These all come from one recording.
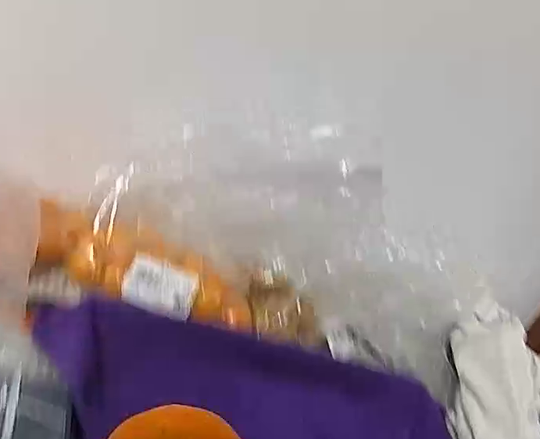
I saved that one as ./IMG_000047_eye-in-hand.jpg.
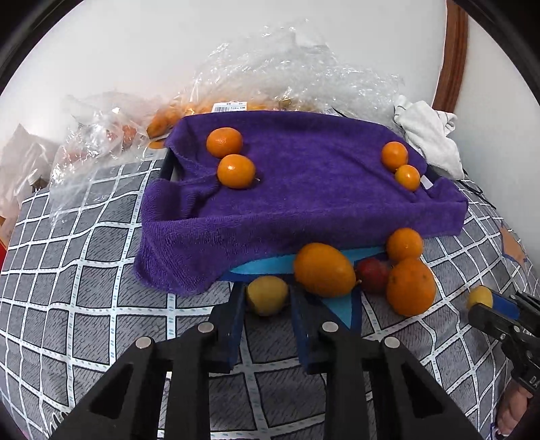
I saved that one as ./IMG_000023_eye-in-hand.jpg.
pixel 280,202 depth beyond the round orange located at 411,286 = 7.1 centimeters.
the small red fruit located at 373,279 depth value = 12.3 centimeters.
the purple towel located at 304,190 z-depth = 19.1 centimeters.
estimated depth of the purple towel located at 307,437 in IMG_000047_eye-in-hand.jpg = 34.4 centimeters.
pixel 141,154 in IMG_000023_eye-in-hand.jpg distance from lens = 21.9 centimeters.
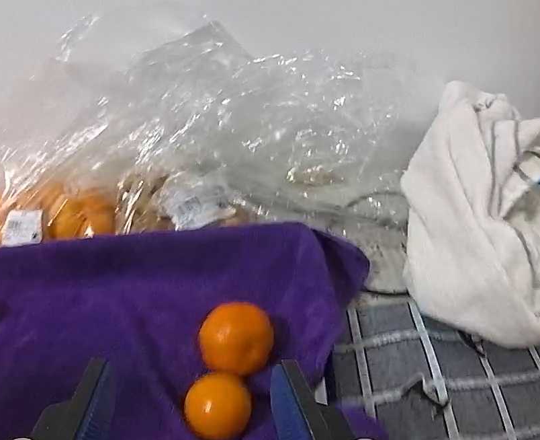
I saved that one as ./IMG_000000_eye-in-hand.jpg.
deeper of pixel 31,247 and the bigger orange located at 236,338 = Pixel 31,247.
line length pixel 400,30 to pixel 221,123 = 22.1 centimeters.
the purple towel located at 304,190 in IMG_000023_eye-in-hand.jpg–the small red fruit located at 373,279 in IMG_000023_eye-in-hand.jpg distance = 10.5 centimeters.
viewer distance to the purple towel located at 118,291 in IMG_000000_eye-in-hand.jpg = 29.5 centimeters.
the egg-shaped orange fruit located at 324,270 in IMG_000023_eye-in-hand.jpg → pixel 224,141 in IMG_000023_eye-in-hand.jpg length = 16.8 centimeters.
